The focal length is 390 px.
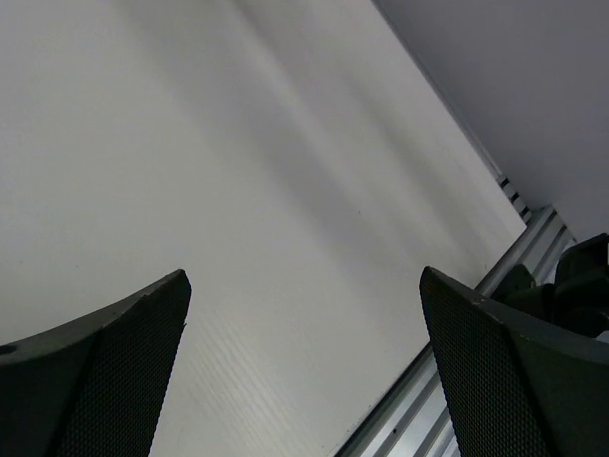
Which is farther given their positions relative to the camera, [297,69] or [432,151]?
[432,151]

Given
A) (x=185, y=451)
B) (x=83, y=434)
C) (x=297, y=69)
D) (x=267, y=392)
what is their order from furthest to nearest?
(x=297, y=69), (x=267, y=392), (x=185, y=451), (x=83, y=434)

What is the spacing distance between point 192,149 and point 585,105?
0.60 m

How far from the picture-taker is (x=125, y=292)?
0.28 metres

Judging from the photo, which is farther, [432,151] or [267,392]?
[432,151]

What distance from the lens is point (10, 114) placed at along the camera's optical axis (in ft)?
0.94

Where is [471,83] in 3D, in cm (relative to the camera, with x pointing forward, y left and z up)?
(69.5, -29.9, 26.0)

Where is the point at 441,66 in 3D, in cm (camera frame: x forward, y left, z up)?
(71.7, -25.3, 29.9)

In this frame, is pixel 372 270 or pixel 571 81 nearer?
pixel 372 270

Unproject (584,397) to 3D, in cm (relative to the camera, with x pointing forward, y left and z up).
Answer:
(6.0, -4.4, -2.7)

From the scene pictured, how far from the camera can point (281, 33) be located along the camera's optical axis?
486mm

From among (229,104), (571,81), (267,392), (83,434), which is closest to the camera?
(83,434)

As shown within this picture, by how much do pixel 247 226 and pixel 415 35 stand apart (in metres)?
0.58

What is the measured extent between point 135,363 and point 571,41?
72.3 centimetres

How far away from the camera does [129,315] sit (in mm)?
101

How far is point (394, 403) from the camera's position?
1.160 feet

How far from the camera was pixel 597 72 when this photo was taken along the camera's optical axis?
0.57m

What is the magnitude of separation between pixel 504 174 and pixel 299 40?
0.45m

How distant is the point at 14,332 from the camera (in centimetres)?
23.6

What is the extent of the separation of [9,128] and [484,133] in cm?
69.9

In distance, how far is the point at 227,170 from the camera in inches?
14.28

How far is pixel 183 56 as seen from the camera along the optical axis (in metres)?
0.39

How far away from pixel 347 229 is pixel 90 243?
0.24 meters
